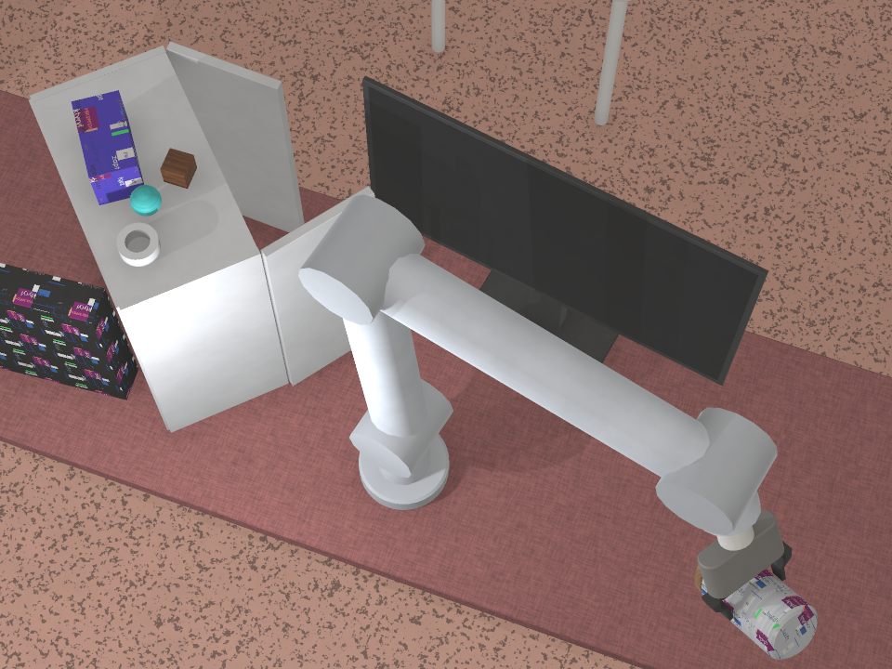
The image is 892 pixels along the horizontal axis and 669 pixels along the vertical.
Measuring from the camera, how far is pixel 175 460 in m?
2.47

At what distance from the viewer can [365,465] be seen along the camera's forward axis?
2.43m

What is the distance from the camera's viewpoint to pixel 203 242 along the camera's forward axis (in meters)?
2.13

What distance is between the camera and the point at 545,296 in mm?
2443

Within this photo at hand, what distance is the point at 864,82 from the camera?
350.9cm

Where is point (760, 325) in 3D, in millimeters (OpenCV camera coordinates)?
(614, -17, 3280)

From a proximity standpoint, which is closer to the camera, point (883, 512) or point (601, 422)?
point (601, 422)

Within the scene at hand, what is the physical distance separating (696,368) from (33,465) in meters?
1.39

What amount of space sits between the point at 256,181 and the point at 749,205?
125.9cm

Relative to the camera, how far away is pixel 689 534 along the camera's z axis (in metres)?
2.42

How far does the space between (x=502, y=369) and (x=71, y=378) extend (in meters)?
0.86

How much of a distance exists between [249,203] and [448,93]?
1.01m

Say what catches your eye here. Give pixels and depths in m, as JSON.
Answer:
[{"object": "jar", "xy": [770, 614], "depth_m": 2.007}, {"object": "cube", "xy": [178, 168], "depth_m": 2.139}]

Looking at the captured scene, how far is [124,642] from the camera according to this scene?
3.02 meters

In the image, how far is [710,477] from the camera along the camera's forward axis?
1.87 m

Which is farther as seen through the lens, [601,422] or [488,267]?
[488,267]

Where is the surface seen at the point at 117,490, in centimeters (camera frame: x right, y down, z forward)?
(-61.4, 29.1, 313.9)

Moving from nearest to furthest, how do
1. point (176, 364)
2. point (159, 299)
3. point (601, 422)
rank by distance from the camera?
point (601, 422), point (159, 299), point (176, 364)
